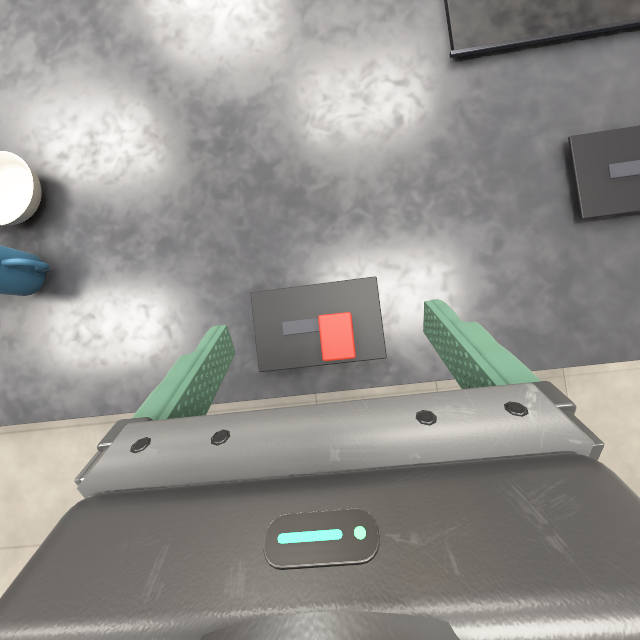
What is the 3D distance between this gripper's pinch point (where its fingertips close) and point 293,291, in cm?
33.2

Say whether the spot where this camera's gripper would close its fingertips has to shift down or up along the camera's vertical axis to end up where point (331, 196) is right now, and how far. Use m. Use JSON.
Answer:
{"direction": "up", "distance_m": 0.225}

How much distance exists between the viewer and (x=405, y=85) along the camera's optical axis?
504 millimetres

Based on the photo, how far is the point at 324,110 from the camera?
20.18 inches

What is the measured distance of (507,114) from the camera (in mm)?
491

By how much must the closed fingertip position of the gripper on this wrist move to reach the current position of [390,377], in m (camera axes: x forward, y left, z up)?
(0.325, -0.118, -0.095)

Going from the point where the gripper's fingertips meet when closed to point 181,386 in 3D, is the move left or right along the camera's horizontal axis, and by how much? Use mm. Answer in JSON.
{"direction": "left", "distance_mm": 59}

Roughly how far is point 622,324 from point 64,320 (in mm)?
980

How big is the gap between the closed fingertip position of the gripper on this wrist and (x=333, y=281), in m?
0.346

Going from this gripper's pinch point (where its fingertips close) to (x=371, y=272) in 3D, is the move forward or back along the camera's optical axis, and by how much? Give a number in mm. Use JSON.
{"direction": "forward", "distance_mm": 334}

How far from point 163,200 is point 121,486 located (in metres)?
0.587

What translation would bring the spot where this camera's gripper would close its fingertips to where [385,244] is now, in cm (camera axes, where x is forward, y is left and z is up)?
(33.4, -11.2, 13.7)

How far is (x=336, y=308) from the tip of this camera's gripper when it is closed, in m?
0.320

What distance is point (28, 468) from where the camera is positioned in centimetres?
151.9

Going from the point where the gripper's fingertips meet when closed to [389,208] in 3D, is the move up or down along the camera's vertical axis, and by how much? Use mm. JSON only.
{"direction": "up", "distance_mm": 201}

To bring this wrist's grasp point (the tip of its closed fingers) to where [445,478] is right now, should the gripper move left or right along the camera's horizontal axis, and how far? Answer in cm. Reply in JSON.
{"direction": "right", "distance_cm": 2.0}

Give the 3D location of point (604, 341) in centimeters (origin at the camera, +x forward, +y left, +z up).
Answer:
(46.8, -47.0, -3.6)

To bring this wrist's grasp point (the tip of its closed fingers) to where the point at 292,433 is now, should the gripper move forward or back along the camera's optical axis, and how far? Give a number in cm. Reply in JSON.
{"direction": "back", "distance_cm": 9.5}

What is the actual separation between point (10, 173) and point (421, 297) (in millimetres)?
799

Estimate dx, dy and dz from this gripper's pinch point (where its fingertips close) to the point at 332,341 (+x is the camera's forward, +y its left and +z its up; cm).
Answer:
(30.6, -1.7, -3.1)
